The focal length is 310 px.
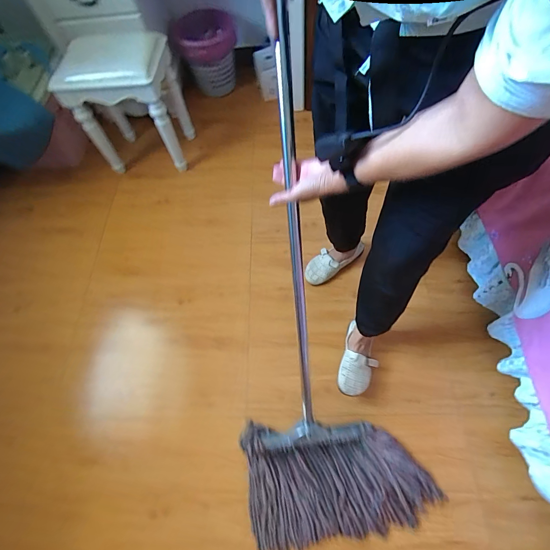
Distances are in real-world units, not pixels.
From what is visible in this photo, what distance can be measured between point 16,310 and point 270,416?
1028mm

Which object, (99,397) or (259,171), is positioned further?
(259,171)

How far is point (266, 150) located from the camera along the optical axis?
4.733ft

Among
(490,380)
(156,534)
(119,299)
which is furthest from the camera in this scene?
(119,299)

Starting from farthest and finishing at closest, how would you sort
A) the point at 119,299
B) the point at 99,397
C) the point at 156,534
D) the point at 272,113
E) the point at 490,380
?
the point at 272,113 > the point at 119,299 > the point at 99,397 > the point at 490,380 > the point at 156,534

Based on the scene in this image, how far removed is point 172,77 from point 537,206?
1.33 metres

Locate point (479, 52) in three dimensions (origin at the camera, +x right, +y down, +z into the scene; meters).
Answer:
(0.161, -0.175, 0.246)

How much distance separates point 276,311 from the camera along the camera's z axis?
1077 mm

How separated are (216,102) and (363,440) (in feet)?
5.15

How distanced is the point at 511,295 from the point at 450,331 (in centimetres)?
21.2

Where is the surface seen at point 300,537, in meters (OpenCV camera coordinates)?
(0.064, 0.653, 0.778)

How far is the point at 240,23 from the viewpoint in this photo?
1454 millimetres

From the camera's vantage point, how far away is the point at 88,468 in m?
0.94

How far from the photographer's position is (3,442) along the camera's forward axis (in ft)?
3.42

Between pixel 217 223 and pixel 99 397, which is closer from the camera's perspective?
pixel 99 397

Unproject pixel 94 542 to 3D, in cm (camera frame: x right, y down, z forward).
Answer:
(-48.0, 71.1, 83.3)

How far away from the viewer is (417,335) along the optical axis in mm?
1015

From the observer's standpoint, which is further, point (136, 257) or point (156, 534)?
point (136, 257)

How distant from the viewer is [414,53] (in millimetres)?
353

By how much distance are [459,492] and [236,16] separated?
6.468ft

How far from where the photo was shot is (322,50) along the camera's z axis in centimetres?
48.3

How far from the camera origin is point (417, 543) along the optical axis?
775 millimetres

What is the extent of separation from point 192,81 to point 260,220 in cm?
86.6
